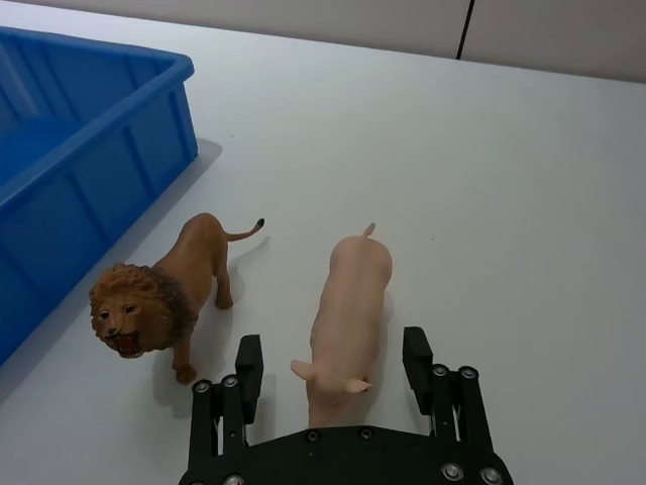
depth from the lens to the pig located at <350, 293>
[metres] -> Maybe 0.167 metres.
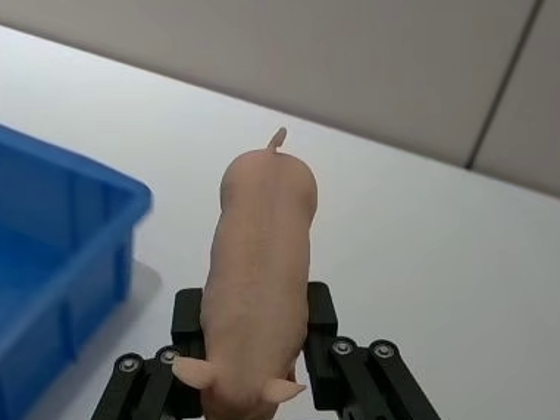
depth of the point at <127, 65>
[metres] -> Maybe 0.561 metres.
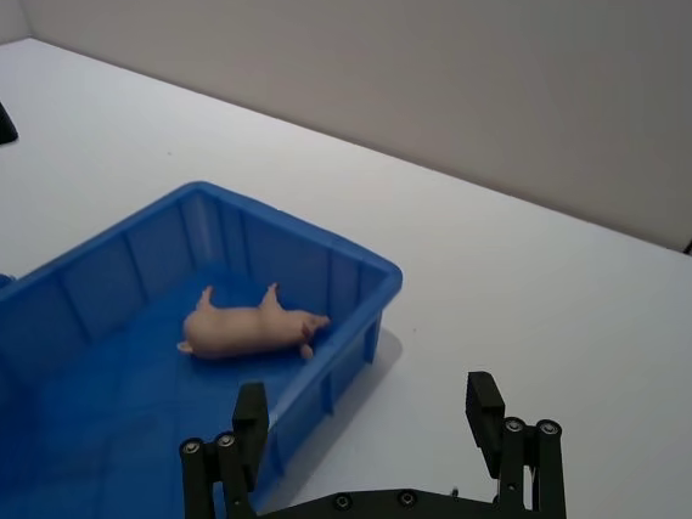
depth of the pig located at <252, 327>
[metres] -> Maybe 0.310 metres.
